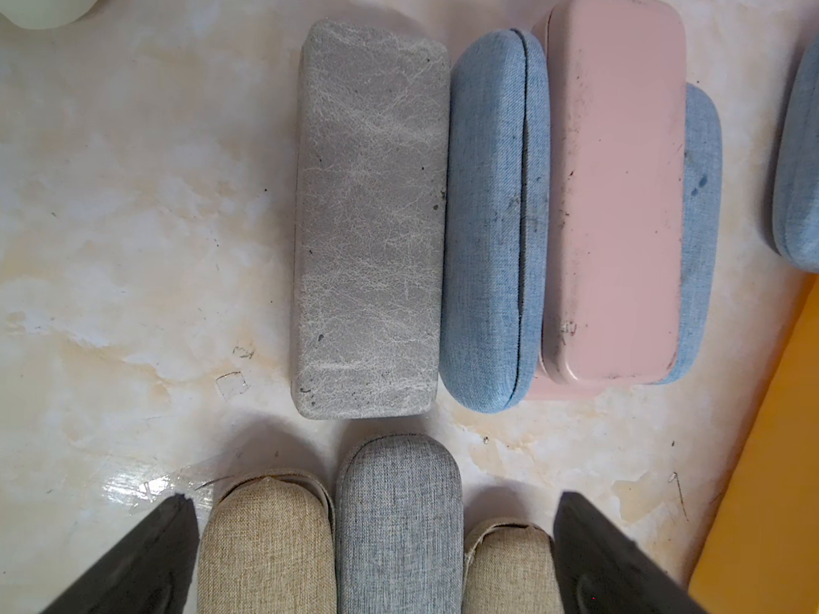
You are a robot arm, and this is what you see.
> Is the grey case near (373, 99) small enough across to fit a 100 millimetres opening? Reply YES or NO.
YES
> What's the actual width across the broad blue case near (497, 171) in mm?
41
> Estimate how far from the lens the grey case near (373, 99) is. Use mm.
175
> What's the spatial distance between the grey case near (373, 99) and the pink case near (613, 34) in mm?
104
